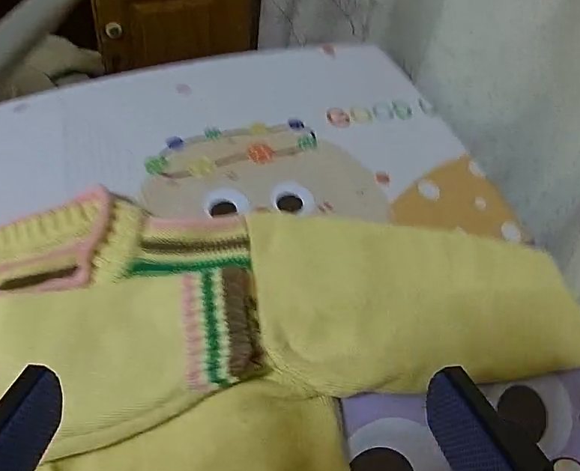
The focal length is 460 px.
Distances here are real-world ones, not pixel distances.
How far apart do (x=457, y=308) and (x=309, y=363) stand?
105 mm

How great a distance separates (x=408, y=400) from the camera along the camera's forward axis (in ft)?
0.795

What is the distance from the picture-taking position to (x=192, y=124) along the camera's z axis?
351 mm

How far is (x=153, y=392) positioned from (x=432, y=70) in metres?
0.386

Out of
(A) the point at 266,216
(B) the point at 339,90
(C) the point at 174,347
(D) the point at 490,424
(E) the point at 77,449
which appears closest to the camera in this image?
(D) the point at 490,424

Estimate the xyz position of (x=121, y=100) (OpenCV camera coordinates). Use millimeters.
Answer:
(-140, -116, 360)

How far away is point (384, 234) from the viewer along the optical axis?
0.983ft

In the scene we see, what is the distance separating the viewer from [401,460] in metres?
0.221

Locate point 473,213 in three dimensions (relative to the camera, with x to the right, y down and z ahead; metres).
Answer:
(0.141, -0.017, 0.333)

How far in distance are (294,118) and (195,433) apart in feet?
0.838

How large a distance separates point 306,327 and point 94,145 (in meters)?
0.213

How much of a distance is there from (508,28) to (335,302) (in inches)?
11.21

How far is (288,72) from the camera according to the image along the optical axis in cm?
40.7

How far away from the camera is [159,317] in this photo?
0.238 m

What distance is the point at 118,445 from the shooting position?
0.656 ft

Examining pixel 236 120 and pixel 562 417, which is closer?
pixel 562 417

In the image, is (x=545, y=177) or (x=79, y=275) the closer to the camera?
(x=79, y=275)

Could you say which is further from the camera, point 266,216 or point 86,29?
point 86,29

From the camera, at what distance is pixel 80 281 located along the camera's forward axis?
248mm

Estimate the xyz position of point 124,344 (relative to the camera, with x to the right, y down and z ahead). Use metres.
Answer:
(-0.086, 0.057, 0.225)

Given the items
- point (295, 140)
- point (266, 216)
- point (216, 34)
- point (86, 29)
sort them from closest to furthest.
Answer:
point (266, 216) < point (295, 140) < point (86, 29) < point (216, 34)

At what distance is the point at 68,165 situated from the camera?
0.312 meters

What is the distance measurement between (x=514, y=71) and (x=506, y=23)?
0.045 metres
